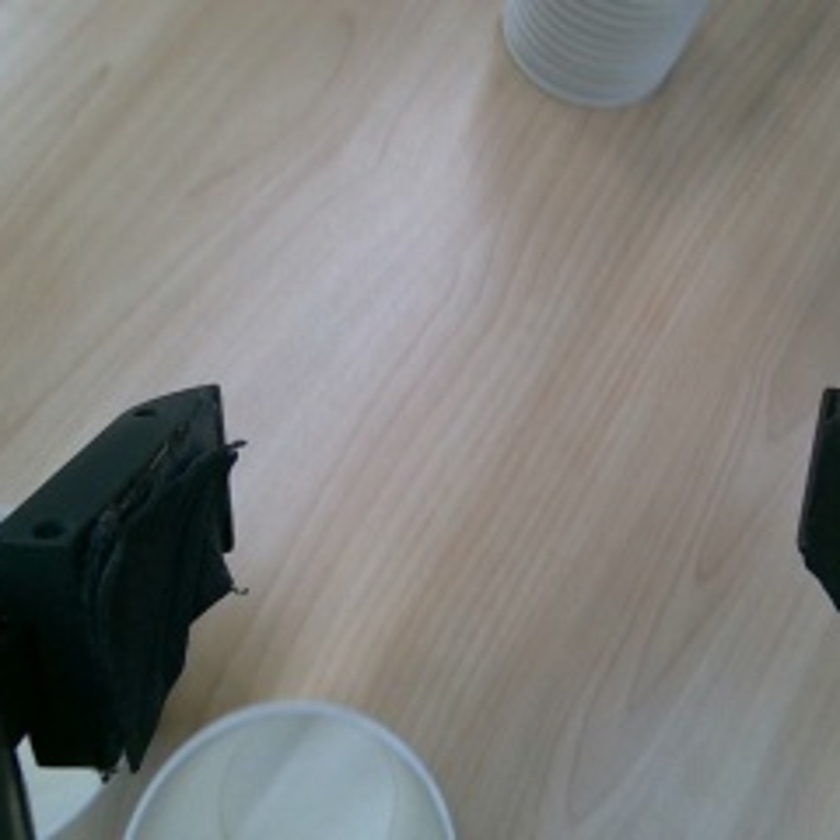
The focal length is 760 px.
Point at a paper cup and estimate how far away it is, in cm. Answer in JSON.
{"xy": [295, 775], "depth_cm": 23.2}
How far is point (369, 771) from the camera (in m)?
0.235
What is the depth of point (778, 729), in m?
0.251
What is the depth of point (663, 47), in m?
0.277
